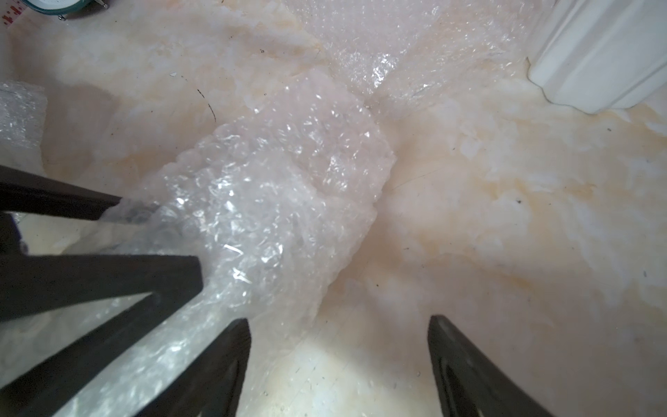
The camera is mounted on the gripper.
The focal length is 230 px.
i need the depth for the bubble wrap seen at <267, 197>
10.4 cm
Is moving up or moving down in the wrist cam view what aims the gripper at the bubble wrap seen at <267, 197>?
Up
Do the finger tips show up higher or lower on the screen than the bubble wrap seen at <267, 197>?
Lower
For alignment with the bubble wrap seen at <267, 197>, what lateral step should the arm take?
3.1 cm to the left
